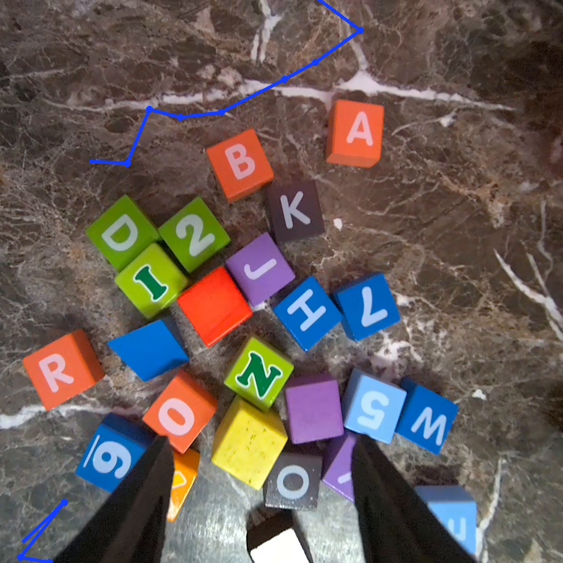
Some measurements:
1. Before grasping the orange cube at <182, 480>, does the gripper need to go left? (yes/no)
Yes.
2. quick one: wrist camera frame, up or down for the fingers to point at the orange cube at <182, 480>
Down.
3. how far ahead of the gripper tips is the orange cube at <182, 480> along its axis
1.6 inches.
